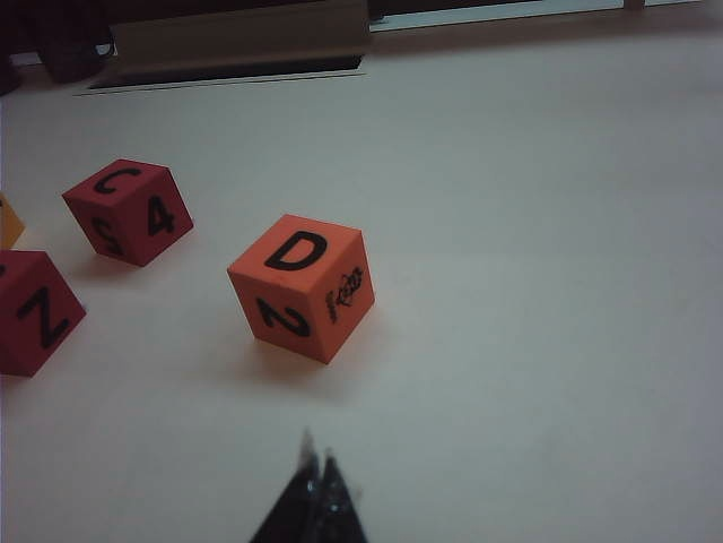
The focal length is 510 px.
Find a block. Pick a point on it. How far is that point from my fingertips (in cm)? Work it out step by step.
Where the fingertips would meet: at (320, 470), depth ≈ 9.6 cm
Block: at (302, 279), depth ≈ 24.1 cm
Ahead = object depth - fingertip depth = 24.1 - 9.6 = 14.5 cm
Right of the fingertips ≈ -2.2 cm
Down from the fingertips ≈ -3.2 cm
Straight-line distance = √(ahead² + right² + down²) = √(14.5² + (-2.2)² + (-3.2)²) = 15.0 cm
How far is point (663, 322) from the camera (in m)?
0.26
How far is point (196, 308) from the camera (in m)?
0.31
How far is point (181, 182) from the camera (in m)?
0.45
